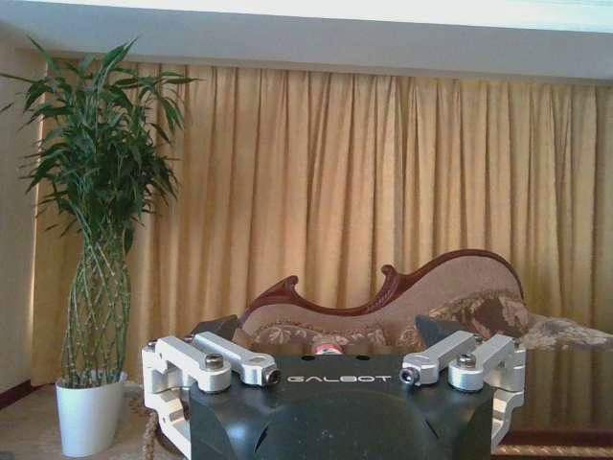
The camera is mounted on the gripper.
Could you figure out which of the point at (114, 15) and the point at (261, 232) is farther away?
the point at (261, 232)
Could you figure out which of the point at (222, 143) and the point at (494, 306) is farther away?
the point at (222, 143)
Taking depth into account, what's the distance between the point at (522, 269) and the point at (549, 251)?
0.24 m
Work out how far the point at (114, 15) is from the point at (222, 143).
0.98 m
